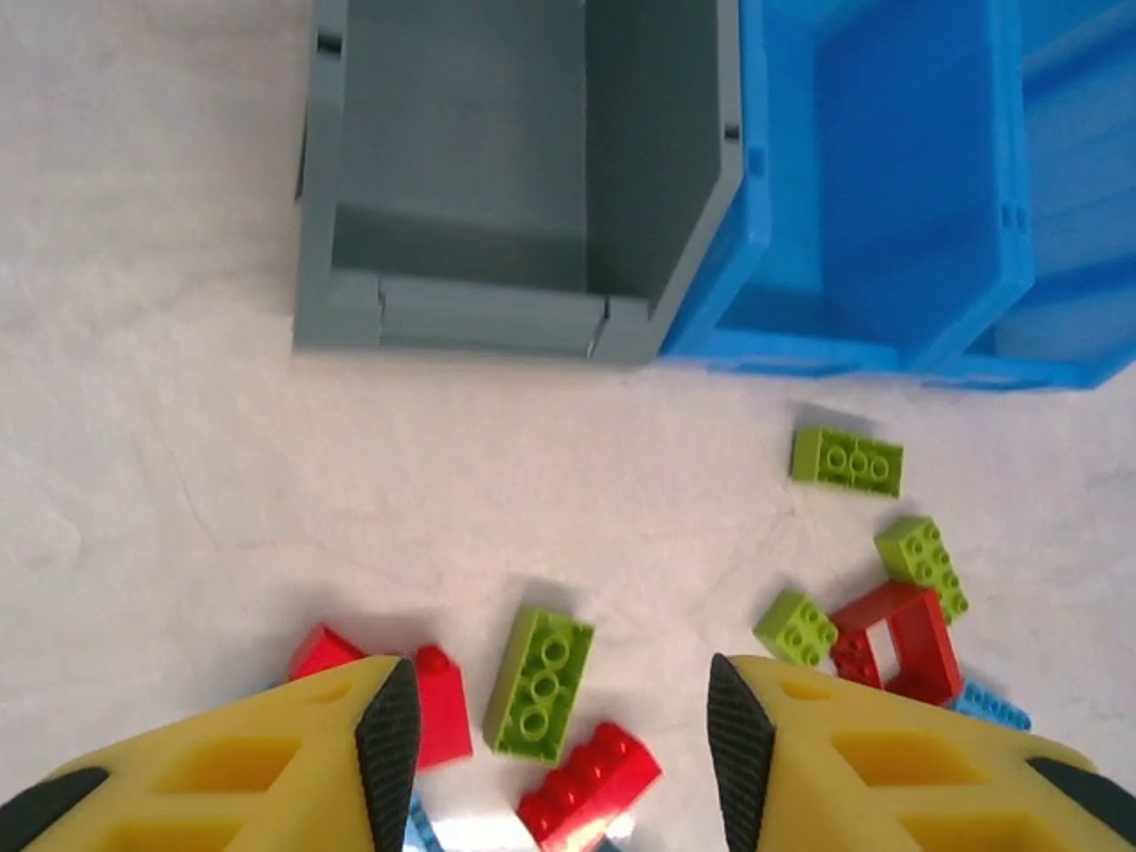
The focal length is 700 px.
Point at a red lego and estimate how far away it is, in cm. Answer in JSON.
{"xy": [609, 771], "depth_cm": 31.3}
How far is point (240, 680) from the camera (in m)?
0.284
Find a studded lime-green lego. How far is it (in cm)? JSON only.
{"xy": [829, 457], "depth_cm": 38.3}
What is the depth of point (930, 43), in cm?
35.1
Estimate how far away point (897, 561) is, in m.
0.413
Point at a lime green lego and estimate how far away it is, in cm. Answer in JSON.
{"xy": [545, 655], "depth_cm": 32.0}
